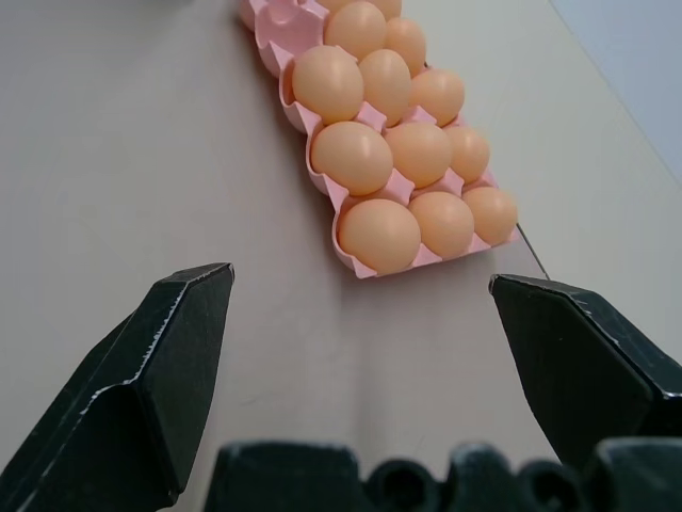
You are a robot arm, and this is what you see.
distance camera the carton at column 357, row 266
roughly 20.4cm
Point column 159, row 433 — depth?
roughly 6.1cm
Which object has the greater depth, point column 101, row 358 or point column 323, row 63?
point column 323, row 63
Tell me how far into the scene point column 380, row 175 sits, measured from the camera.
roughly 22.0cm
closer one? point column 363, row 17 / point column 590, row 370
point column 590, row 370
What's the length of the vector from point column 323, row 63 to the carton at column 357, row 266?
roughly 11.0cm
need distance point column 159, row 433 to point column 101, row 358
roughly 1.4cm
